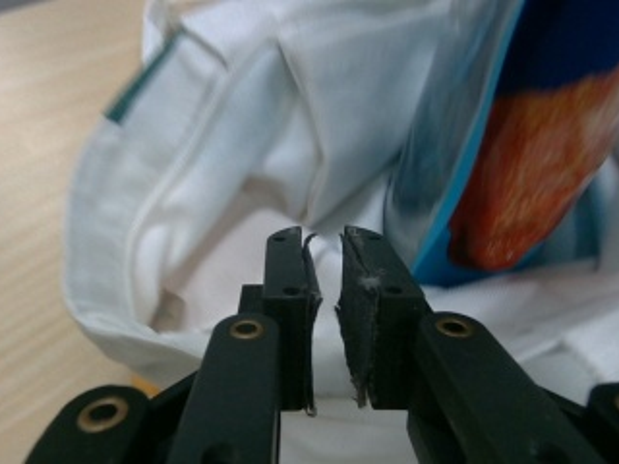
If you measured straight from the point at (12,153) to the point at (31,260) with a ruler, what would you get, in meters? ~0.082 m.
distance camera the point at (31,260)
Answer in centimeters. ~18.5 cm.
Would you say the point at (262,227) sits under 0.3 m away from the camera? Yes.
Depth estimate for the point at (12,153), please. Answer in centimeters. ~22.8 cm.
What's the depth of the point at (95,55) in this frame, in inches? ~11.8 in.
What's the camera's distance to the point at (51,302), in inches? ~6.8 in.
